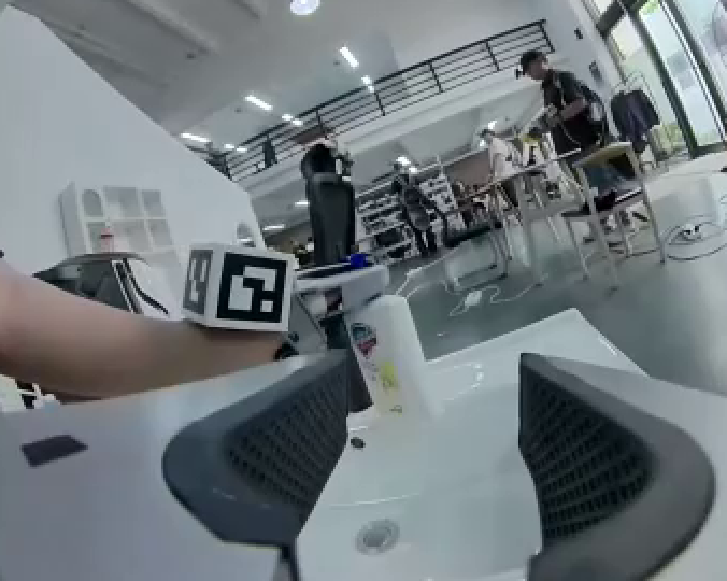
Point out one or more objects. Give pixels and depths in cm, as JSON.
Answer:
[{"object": "bottle", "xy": [388, 353], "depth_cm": 36.5}]

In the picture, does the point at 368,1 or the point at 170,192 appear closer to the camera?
the point at 170,192

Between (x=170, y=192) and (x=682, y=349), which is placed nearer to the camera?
(x=682, y=349)

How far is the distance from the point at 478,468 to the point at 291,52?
8.015m

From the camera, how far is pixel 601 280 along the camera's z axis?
5.034 ft

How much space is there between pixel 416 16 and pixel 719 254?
23.274 feet

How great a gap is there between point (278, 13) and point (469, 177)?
5777 millimetres

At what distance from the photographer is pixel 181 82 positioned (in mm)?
6388

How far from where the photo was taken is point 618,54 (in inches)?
128.65

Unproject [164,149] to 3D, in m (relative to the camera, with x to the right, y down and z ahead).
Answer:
(-2.459, -1.525, 3.452)

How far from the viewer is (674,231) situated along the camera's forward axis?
1498mm

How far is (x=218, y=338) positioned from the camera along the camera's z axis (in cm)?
27.5

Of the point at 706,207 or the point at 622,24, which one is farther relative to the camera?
the point at 622,24

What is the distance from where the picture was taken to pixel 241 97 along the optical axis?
21.727 ft

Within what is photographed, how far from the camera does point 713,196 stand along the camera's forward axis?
154.7 centimetres

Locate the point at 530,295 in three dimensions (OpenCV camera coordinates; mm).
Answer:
(1014, 72, 1863)

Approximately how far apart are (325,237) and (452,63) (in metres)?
6.100

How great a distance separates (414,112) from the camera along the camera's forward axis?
5531 millimetres
